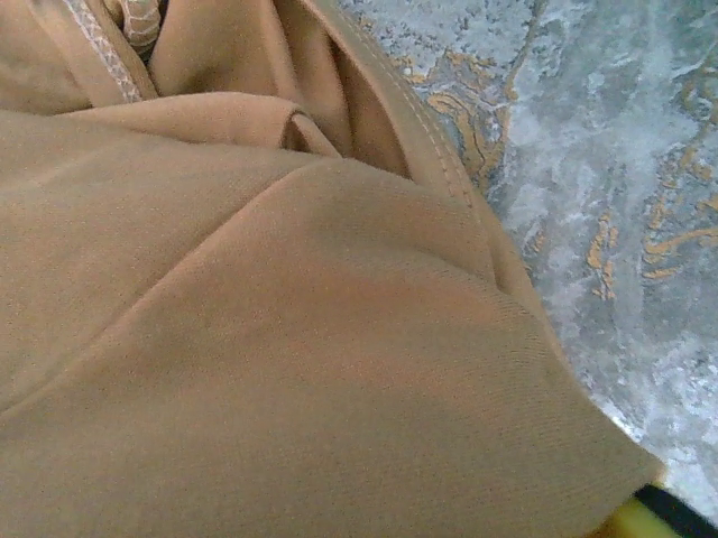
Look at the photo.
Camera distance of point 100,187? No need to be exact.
8 centimetres, roughly.
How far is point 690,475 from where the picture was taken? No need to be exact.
Maybe 11 centimetres.
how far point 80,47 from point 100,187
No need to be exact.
I'd say 4 centimetres.
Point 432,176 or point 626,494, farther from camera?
Looks like point 432,176.
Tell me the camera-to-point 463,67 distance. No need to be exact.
Somewhere near 10 centimetres.
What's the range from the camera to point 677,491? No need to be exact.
11 centimetres from the camera.
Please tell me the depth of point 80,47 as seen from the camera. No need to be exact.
About 10 centimetres.
